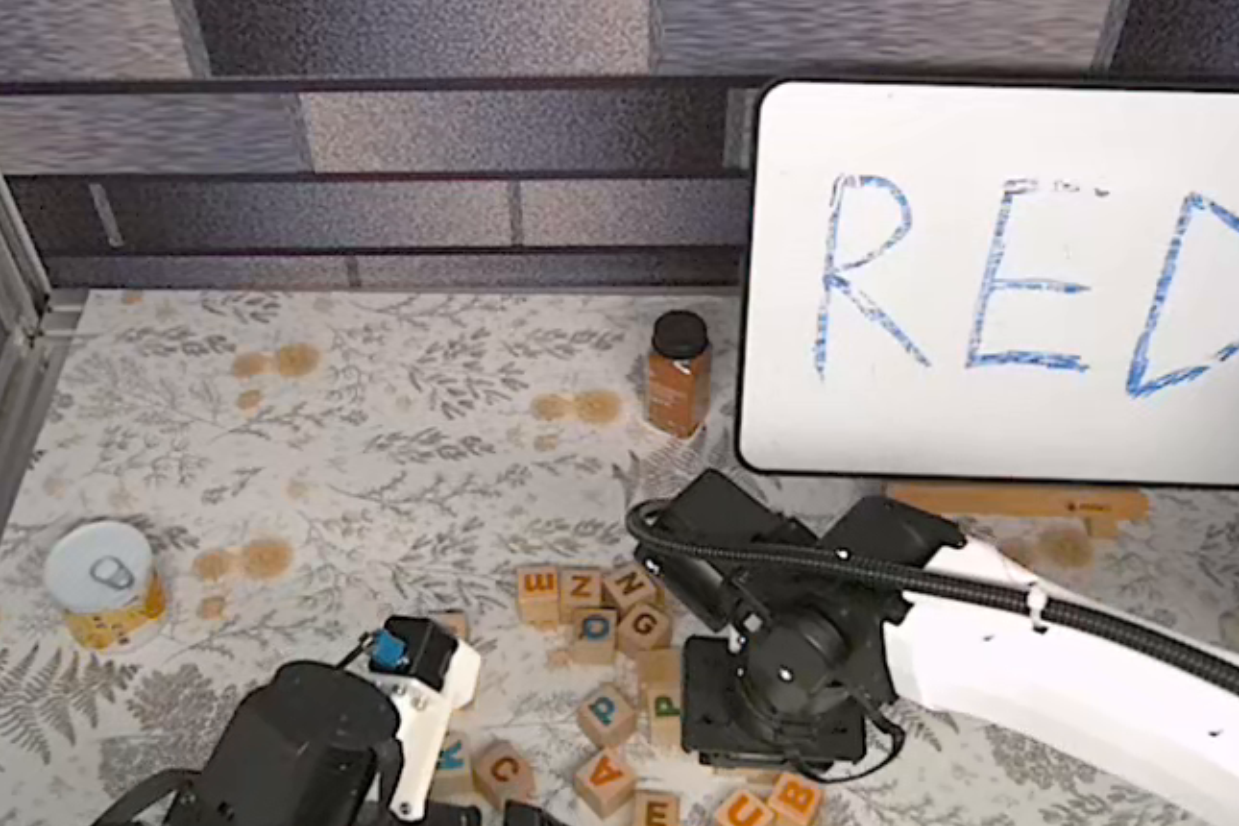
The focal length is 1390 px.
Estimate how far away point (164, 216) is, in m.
1.210
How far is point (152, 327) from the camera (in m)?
1.219
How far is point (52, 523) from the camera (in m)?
1.081
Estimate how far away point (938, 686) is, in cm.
58.0
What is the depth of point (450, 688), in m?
0.685
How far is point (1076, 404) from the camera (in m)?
1.005
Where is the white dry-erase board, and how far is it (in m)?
(942, 281), 0.980 m
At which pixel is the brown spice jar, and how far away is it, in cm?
(679, 365), 108.1 cm
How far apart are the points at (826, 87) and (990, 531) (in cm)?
37.3
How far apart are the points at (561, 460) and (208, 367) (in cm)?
32.1
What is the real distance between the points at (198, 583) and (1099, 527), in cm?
68.9
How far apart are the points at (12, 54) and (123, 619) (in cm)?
45.4
